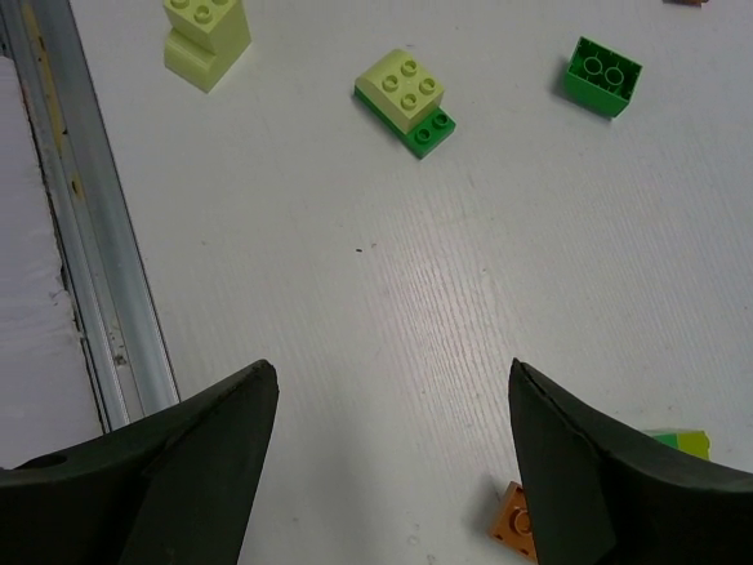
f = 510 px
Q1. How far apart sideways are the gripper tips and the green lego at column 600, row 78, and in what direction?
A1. For the green lego at column 600, row 78: 13.3 cm right.

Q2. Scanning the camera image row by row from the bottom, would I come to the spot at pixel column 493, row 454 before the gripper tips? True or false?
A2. True.

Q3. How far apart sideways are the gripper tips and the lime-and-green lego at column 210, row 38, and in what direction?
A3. For the lime-and-green lego at column 210, row 38: 11.3 cm left.

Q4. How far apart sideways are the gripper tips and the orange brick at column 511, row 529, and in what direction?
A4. For the orange brick at column 511, row 529: 6.0 cm right.

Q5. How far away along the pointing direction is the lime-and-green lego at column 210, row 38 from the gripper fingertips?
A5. Looks like 22.7 cm.

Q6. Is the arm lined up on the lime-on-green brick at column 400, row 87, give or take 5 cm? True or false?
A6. true

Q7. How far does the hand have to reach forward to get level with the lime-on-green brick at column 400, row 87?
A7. That'd be 22.1 cm.

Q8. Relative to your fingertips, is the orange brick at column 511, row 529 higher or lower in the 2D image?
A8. In the 2D image, the orange brick at column 511, row 529 appears lower than the fingertips.

